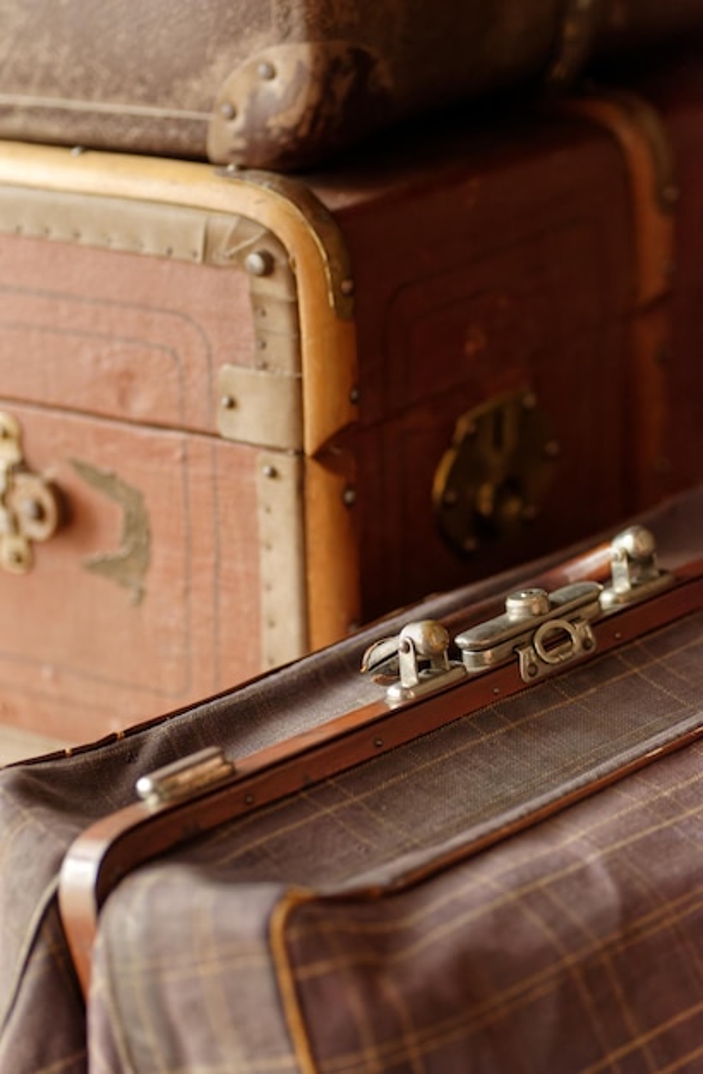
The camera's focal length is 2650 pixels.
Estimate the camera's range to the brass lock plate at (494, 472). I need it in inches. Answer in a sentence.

Looking through the camera, the brass lock plate at (494, 472) is about 60.2in away.

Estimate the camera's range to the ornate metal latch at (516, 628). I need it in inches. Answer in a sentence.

Looking through the camera, the ornate metal latch at (516, 628) is about 48.5in away.

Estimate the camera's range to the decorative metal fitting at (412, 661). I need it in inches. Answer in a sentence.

Looking through the camera, the decorative metal fitting at (412, 661) is about 47.5in away.

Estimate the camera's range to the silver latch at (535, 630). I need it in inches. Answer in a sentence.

Looking through the camera, the silver latch at (535, 630) is about 48.8in away.

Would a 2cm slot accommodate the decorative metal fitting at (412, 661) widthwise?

No.

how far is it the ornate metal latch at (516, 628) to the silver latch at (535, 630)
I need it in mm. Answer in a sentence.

Taking depth into account, the ornate metal latch at (516, 628) and the silver latch at (535, 630) are 12mm apart.

